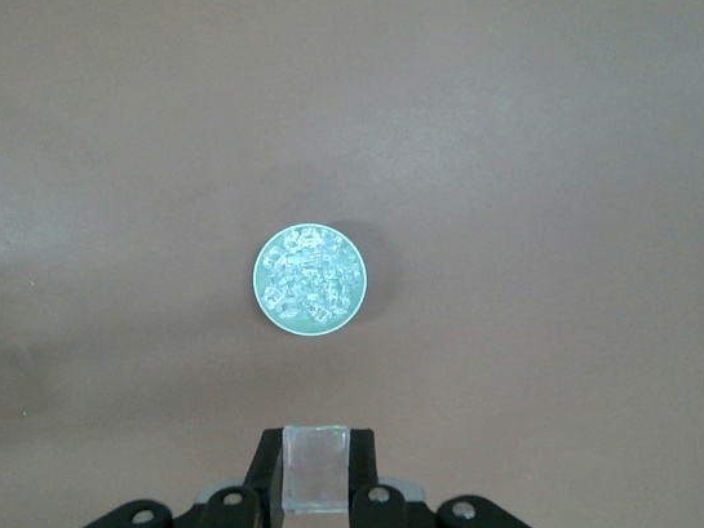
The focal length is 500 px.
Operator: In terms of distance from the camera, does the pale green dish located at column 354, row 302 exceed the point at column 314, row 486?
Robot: yep
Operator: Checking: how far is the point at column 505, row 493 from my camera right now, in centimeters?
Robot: The depth is 67.7cm.
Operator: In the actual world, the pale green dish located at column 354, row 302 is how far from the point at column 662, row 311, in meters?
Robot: My estimate is 0.406m.
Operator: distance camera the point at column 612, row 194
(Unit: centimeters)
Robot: The depth is 63.4cm.
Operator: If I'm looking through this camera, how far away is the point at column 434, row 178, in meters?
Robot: 0.632m or so.
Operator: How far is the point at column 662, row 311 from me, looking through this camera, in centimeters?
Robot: That's 65.0cm.
